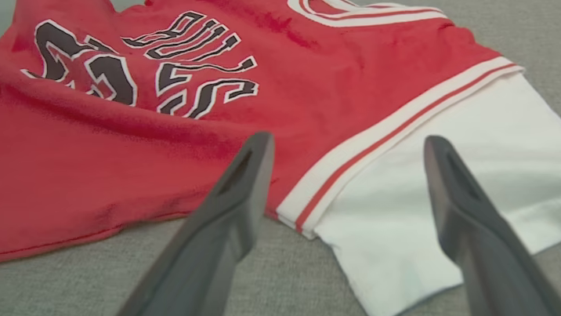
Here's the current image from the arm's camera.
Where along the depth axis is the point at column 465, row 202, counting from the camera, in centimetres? 7.9 cm
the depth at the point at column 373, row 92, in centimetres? 20.4 cm
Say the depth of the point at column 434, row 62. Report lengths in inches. 8.3 in
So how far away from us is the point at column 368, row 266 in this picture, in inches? 5.7 in
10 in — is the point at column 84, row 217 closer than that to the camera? Yep
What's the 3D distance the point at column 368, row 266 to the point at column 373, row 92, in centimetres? 9.9 cm
